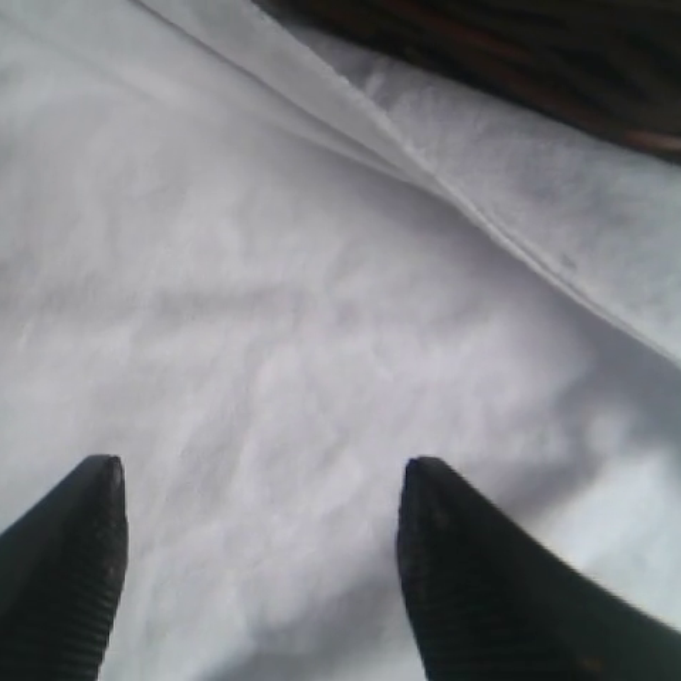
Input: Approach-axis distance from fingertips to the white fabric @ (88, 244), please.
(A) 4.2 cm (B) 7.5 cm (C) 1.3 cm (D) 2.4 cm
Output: B
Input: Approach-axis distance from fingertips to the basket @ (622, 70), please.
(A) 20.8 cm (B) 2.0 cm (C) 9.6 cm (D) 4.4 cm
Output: D
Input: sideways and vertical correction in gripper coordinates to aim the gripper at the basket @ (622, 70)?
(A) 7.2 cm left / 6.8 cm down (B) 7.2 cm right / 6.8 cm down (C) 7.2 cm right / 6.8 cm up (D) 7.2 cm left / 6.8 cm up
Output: C
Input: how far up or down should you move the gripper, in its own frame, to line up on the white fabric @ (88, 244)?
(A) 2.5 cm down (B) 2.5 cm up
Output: B
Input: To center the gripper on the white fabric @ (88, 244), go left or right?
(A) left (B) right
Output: A
